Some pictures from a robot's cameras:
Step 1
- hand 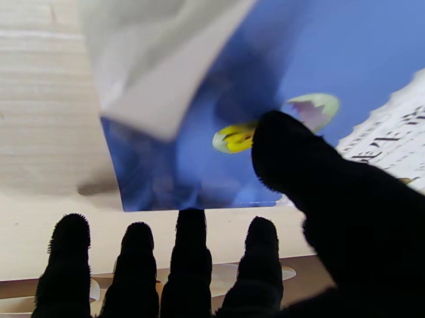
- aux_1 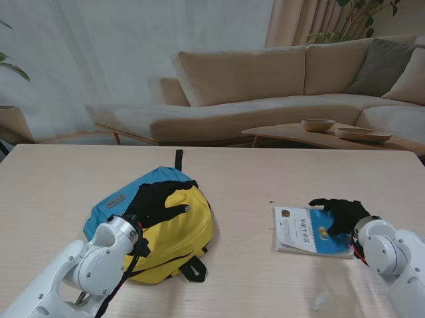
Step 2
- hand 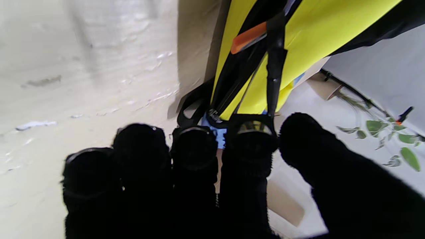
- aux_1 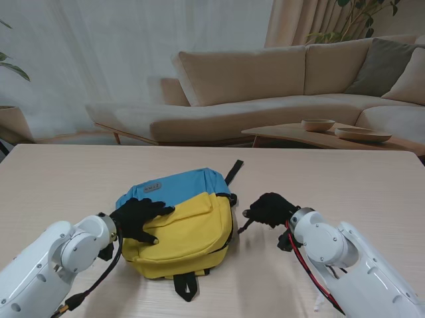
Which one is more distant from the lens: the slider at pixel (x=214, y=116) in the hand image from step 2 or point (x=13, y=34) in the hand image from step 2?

slider at pixel (x=214, y=116) in the hand image from step 2

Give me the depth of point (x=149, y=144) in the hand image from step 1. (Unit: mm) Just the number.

117

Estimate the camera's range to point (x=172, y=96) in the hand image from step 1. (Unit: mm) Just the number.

91

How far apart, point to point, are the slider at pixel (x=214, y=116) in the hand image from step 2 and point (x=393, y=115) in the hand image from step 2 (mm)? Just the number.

1022

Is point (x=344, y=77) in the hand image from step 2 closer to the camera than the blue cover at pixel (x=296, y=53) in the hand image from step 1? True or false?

false

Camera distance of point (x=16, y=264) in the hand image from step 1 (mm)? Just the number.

276

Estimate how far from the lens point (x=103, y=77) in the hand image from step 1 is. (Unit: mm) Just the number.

81

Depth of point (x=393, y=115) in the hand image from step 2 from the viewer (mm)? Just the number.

801

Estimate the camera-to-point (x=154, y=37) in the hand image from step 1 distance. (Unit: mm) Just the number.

71

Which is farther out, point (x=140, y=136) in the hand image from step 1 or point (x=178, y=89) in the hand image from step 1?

point (x=140, y=136) in the hand image from step 1

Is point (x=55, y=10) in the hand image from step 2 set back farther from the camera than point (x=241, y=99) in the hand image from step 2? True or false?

false

